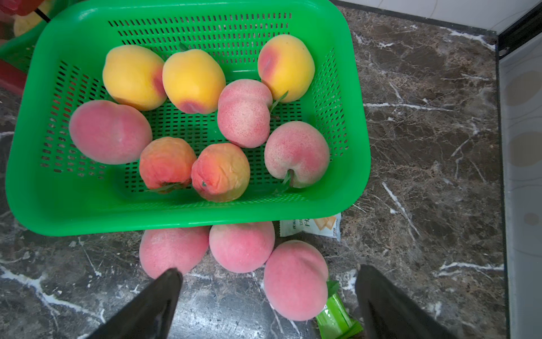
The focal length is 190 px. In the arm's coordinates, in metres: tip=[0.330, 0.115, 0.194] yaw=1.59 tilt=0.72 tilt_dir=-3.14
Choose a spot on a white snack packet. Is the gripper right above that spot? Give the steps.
White snack packet: at (322, 226)
Spot straight below the gripper: (269, 246)
Offset right in the image ~ 0.074 m
Offset up in the image ~ 0.019 m
Image right, in the arm's axes = (cos(yaw), sin(yaw)) = (cos(1.59), sin(1.59)) = (-0.019, 1.000)
Image up, in the arm's axes = (-sin(yaw), cos(yaw)) = (-1.000, -0.019)
Move = offset right * image right + offset up * image up = 0.074 * (-0.019, 1.000) + 0.019 * (-1.000, -0.019) = (-0.020, 0.074) m
New position = tip + move = (0.330, 0.115) + (-0.020, 0.074) = (0.310, 0.189) m
Length of the move = sqrt((-0.020)**2 + 0.074**2) = 0.077 m
Lined up (within 0.02 m)? 0.077 >= 0.02, so no
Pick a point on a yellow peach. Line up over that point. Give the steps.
Yellow peach: at (284, 59)
Spot straight below the gripper: (269, 246)
Offset right in the image ~ 0.019 m
Offset up in the image ~ 0.212 m
Image right, in the arm's axes = (cos(yaw), sin(yaw)) = (cos(1.59), sin(1.59)) = (-0.019, 1.000)
Image up, in the arm's axes = (-sin(yaw), cos(yaw)) = (-1.000, -0.019)
Move = offset right * image right + offset up * image up = 0.019 * (-0.019, 1.000) + 0.212 * (-1.000, -0.019) = (-0.212, 0.015) m
New position = tip + move = (0.330, 0.115) + (-0.212, 0.015) = (0.118, 0.130) m
Length of the move = sqrt((-0.212)**2 + 0.015**2) = 0.213 m
Lined up before moving (within 0.02 m)? 0.213 >= 0.02, so no
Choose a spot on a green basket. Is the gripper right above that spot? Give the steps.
Green basket: at (70, 194)
Spot straight below the gripper: (269, 246)
Offset right in the image ~ -0.234 m
Offset up in the image ~ 0.052 m
Image right, in the arm's axes = (cos(yaw), sin(yaw)) = (cos(1.59), sin(1.59)) = (-0.019, 1.000)
Image up, in the arm's axes = (-sin(yaw), cos(yaw)) = (-1.000, -0.019)
Move = offset right * image right + offset up * image up = -0.234 * (-0.019, 1.000) + 0.052 * (-1.000, -0.019) = (-0.048, -0.235) m
New position = tip + move = (0.330, 0.115) + (-0.048, -0.235) = (0.282, -0.120) m
Length of the move = sqrt((-0.048)**2 + (-0.235)**2) = 0.240 m
Lined up (within 0.02 m)? 0.240 >= 0.02, so no
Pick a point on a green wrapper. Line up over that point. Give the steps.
Green wrapper: at (337, 326)
Spot straight below the gripper: (269, 246)
Offset right in the image ~ 0.086 m
Offset up in the image ~ -0.094 m
Image right, in the arm's axes = (cos(yaw), sin(yaw)) = (cos(1.59), sin(1.59)) = (-0.019, 1.000)
Image up, in the arm's axes = (-sin(yaw), cos(yaw)) = (-1.000, -0.019)
Move = offset right * image right + offset up * image up = 0.086 * (-0.019, 1.000) + (-0.094) * (-1.000, -0.019) = (0.092, 0.088) m
New position = tip + move = (0.330, 0.115) + (0.092, 0.088) = (0.422, 0.203) m
Length of the move = sqrt(0.092**2 + 0.088**2) = 0.127 m
Lined up before moving (within 0.02 m)? 0.127 >= 0.02, so no
